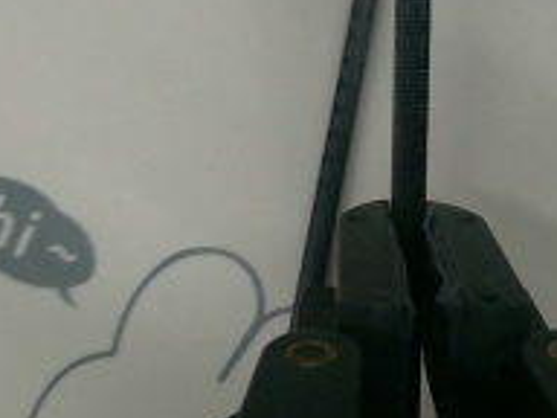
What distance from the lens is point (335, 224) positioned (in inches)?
5.04

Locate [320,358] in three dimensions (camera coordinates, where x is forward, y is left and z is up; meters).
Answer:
(0.067, -0.005, -0.016)

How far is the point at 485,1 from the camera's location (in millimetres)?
124

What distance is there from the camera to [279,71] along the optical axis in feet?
0.430

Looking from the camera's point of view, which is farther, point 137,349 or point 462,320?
point 137,349

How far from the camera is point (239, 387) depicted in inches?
5.07

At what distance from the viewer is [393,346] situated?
7.2cm

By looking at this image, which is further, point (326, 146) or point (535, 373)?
point (326, 146)

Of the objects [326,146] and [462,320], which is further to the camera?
[326,146]

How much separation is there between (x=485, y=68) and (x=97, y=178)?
8.3cm

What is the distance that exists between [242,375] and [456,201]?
5.6 cm

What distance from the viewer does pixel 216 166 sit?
13.2 cm

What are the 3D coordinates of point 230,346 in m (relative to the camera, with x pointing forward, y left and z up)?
(0.130, 0.009, -0.028)

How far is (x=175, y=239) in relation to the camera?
13.3 centimetres

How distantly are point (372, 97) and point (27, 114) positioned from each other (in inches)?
2.86

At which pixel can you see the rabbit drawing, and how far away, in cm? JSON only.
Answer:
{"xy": [114, 349], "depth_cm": 13.4}

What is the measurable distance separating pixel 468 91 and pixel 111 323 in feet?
0.285

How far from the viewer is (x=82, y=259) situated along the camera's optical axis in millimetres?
136
